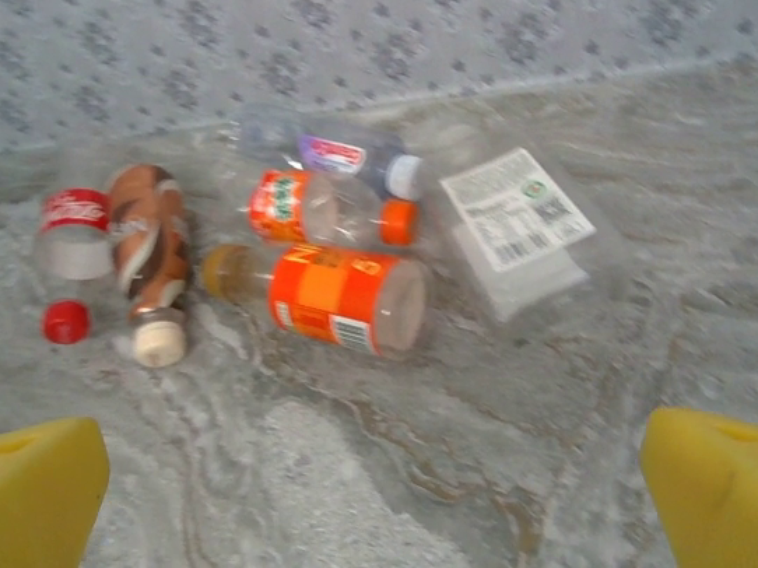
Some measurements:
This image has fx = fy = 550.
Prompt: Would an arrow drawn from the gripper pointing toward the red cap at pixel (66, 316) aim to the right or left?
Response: left

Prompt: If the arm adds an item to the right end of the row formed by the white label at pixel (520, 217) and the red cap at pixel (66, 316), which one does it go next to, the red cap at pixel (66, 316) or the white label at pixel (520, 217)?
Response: the white label

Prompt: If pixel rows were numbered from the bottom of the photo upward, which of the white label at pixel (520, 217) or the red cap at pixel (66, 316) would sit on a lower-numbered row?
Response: the red cap

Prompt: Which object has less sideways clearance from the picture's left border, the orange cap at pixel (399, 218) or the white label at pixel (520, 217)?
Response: the orange cap

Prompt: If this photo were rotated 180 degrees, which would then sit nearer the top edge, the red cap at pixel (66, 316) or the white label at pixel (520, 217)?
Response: the red cap

